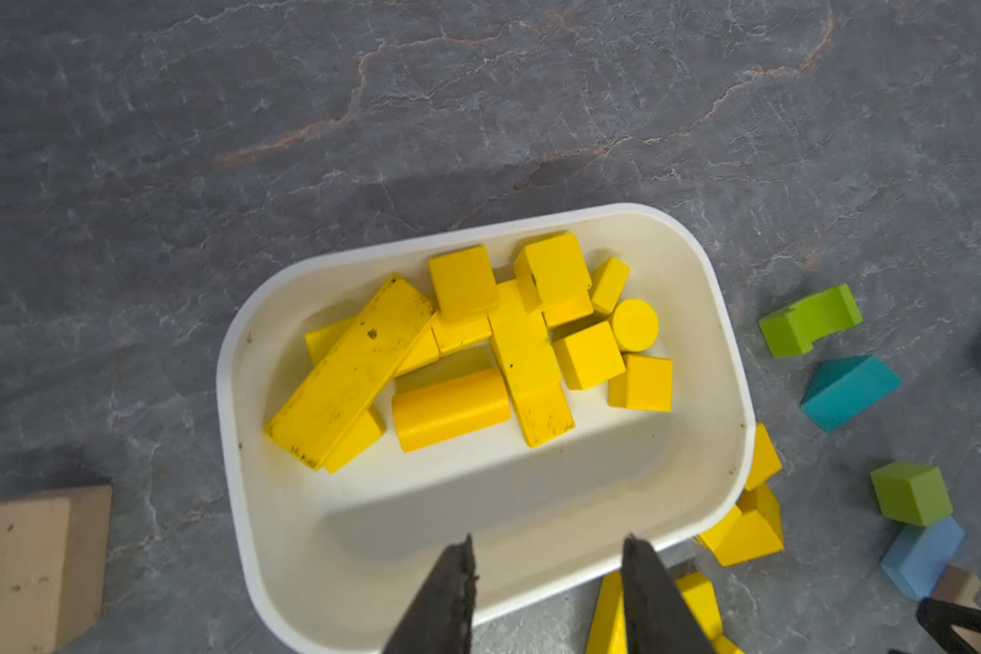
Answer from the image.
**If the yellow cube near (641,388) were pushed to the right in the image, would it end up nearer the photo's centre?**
No

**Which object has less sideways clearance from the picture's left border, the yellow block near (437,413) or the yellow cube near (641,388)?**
The yellow block

